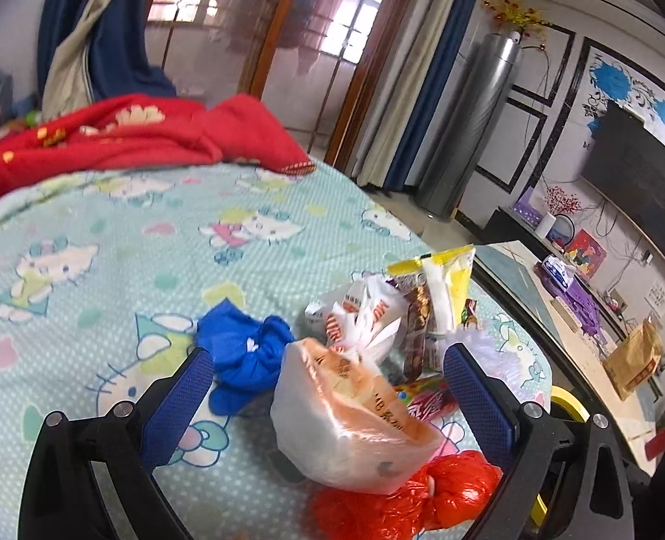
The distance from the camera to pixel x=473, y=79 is 1720 millimetres.
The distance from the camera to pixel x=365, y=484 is 95 millimetres.
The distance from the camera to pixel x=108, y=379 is 129 millimetres.
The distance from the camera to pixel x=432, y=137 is 2179 millimetres.
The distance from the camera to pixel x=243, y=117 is 416 millimetres.
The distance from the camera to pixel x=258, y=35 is 1188 millimetres.
